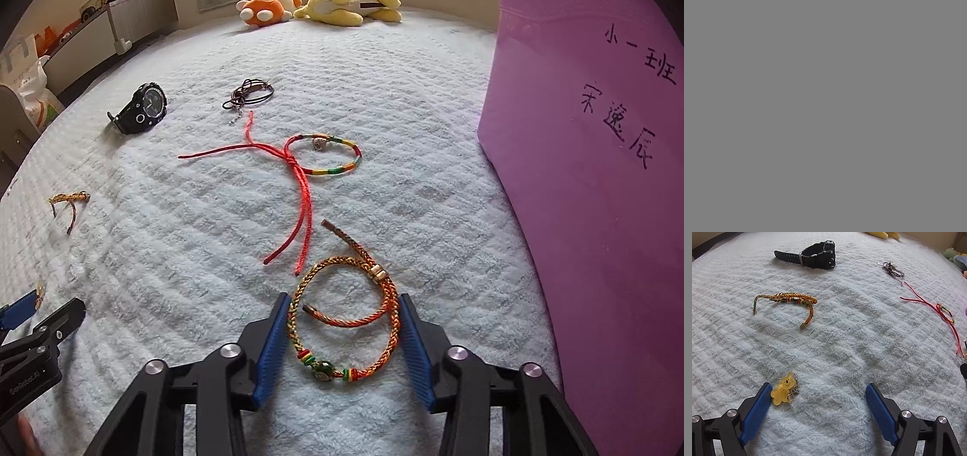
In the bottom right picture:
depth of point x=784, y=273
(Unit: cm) Roughly 20.7 centimeters.
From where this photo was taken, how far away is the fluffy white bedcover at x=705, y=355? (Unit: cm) Roughly 11.1 centimeters from the viewpoint.
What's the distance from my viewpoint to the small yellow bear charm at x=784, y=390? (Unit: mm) About 99 millimeters.
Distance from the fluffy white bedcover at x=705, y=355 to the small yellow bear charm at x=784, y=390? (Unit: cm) My estimate is 10.8 centimeters.
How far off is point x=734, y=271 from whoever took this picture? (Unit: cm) 22.2 centimeters.
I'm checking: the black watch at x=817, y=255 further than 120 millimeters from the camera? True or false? true
